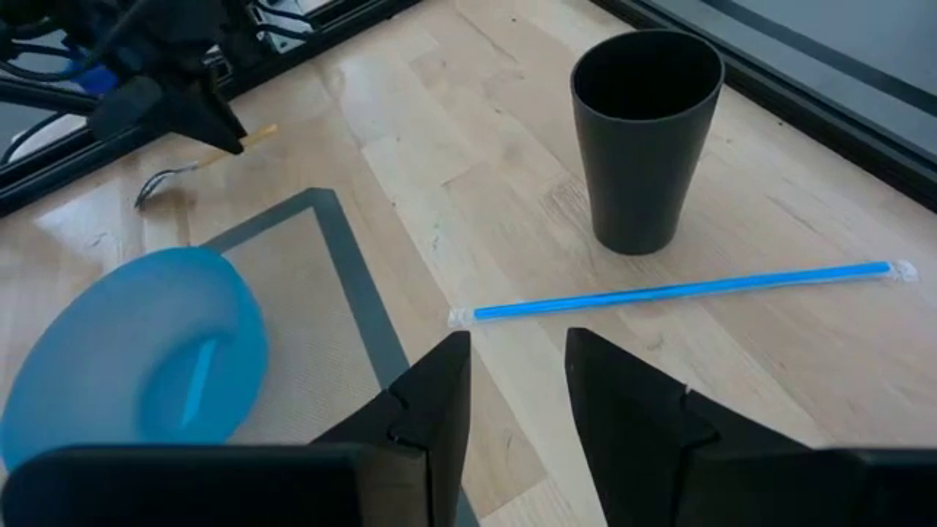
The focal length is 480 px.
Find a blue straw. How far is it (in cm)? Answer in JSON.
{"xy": [681, 293], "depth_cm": 31.0}
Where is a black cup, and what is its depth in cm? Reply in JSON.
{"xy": [643, 132], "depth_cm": 23.3}
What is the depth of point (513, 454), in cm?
28.3
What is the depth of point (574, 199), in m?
0.375
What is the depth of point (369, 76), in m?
0.541
